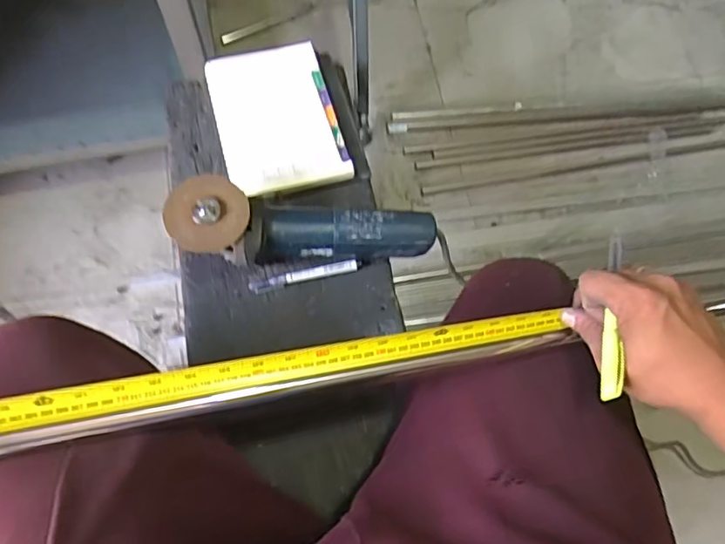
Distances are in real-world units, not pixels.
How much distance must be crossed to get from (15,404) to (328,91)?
0.524 m

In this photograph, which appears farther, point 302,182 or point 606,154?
point 606,154

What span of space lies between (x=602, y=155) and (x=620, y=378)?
0.906 meters

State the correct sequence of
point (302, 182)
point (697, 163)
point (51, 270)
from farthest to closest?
1. point (697, 163)
2. point (51, 270)
3. point (302, 182)

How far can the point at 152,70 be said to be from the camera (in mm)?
1024

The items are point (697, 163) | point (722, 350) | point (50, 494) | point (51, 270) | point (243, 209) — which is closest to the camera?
point (50, 494)

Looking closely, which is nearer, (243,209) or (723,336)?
(723,336)

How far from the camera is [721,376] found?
1.342ft

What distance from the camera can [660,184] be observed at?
1.194m

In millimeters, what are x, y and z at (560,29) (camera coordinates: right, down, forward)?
(450, -551, 1301)

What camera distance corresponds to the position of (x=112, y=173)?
3.685ft

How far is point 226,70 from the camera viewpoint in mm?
756

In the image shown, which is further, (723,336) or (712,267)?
(712,267)

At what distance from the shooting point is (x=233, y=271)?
2.230 ft

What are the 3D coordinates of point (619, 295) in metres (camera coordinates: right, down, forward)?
(0.199, 0.018, 0.442)

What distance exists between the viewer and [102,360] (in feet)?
1.520

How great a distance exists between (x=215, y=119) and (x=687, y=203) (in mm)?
961

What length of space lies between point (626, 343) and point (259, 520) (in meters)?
0.319

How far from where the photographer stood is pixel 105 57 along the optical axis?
3.294ft

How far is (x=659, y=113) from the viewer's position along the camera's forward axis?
4.033 ft

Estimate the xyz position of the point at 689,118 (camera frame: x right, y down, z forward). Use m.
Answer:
(0.701, -0.329, 1.227)

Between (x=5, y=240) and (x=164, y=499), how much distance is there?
89.8 cm

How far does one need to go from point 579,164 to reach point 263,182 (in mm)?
790
